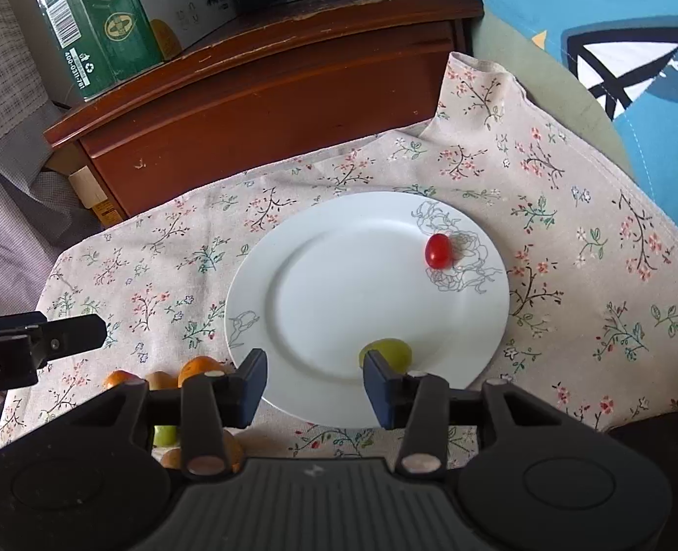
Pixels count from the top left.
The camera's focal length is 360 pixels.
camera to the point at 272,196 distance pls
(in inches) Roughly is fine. 14
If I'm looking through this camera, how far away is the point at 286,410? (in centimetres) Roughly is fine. 21
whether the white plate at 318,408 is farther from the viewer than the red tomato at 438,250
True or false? false
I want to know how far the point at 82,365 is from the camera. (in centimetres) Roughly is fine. 28
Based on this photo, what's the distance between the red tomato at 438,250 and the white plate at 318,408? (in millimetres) 138
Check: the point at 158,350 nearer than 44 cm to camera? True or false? true
